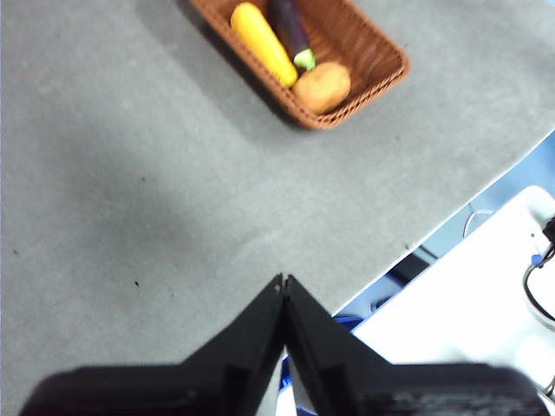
What depth would a depth sensor at the camera report for pixel (x=66, y=151) in millimetres?
Answer: 451
Camera-to-pixel (x=166, y=186) range in millimetres?
Answer: 459
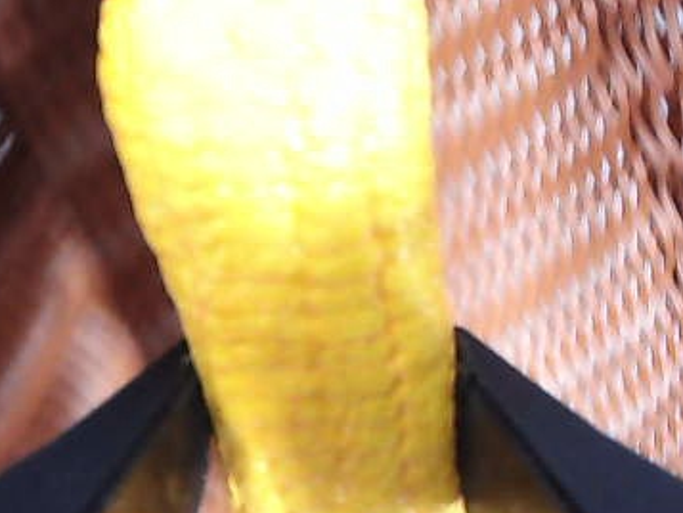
What depth would a depth sensor at the camera report for pixel (x=268, y=83) in millimetres?
Answer: 117
Camera-to-pixel (x=261, y=89) range in millimetres?
Answer: 117
